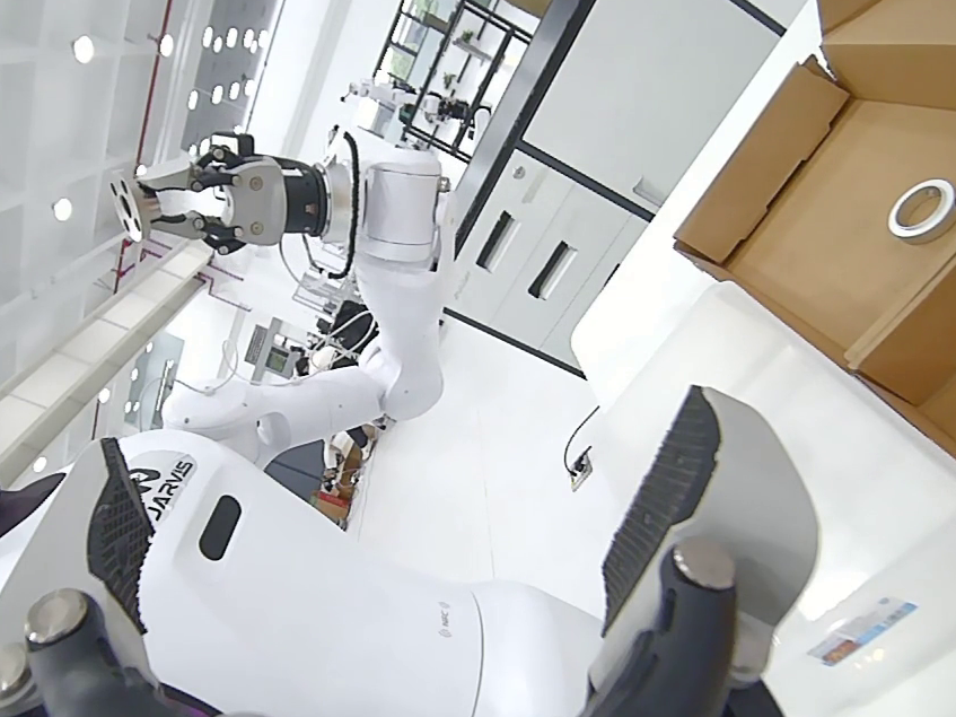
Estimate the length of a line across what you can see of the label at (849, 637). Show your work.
True span ≈ 6.7 cm
Edges: (817, 659), (902, 601)
Apparent span = √((902 − 817)² + (659 − 601)²) = 103 px
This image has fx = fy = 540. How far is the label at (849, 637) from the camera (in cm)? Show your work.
Depth = focal length × true span / apparent span = 540 × 6.7 / 103 = 35.1 cm
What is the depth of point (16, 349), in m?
5.819
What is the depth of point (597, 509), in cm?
202.0
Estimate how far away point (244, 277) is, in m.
6.528
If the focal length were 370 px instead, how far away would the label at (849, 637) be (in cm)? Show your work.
Depth = focal length × true span / apparent span = 370 × 6.7 / 103 = 24.1 cm
